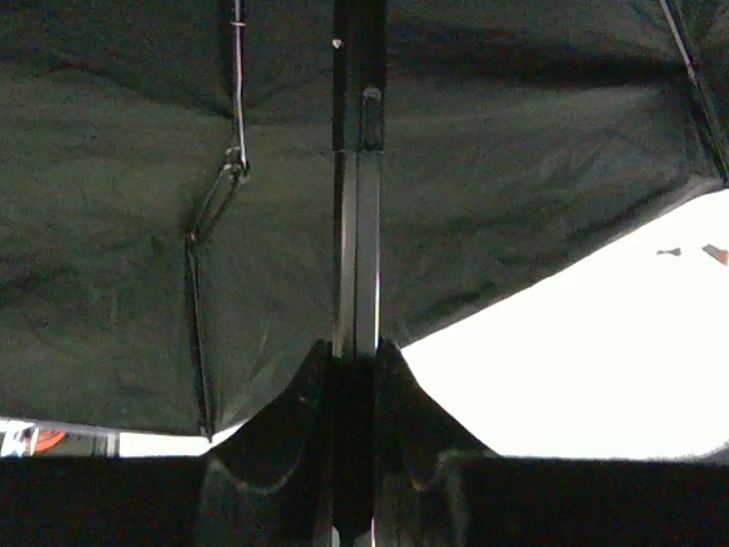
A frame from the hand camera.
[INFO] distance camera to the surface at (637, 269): 67.2 centimeters
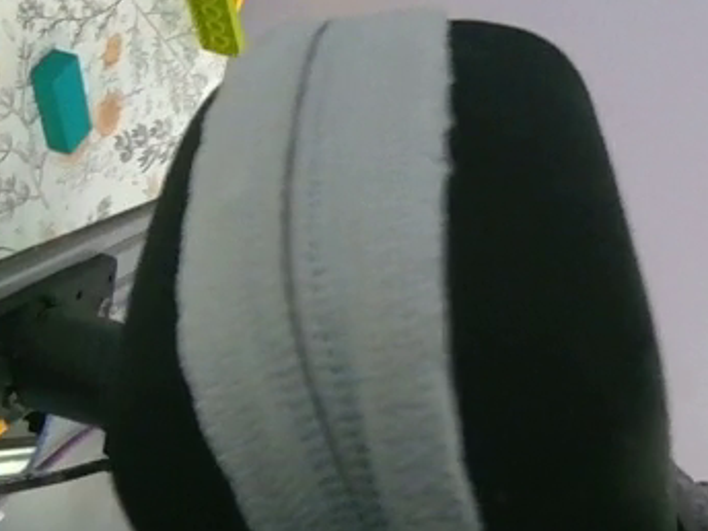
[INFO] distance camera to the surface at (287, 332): 7.2 centimeters
